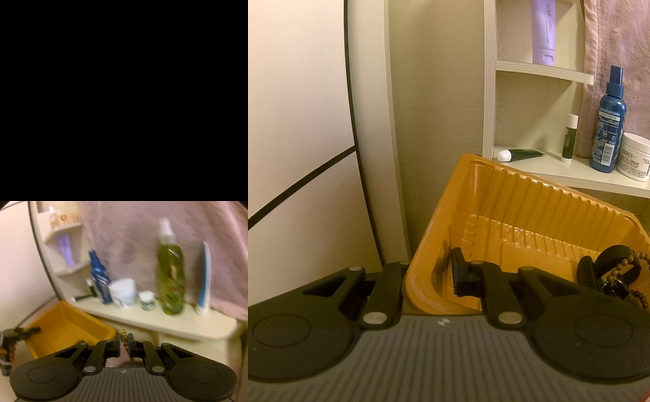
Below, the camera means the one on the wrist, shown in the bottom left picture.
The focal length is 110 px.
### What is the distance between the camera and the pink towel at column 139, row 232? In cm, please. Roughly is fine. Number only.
20

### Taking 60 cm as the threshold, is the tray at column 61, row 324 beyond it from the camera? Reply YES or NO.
NO

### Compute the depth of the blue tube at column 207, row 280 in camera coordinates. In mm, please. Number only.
150

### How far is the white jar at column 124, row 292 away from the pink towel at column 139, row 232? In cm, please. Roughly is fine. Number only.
14

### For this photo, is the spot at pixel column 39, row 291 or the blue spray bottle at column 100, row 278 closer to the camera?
blue spray bottle at column 100, row 278

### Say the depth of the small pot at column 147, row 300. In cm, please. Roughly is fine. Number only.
25

